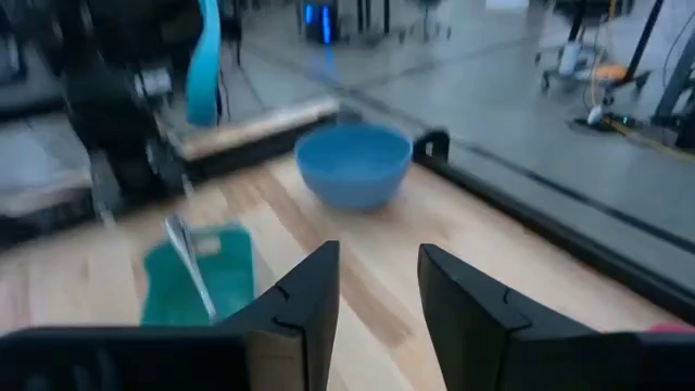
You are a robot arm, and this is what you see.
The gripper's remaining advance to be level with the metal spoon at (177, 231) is 215 millimeters.
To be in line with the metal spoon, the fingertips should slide 178 millimeters to the left.
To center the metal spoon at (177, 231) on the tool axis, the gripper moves 178 millimeters to the left and 98 millimeters down.
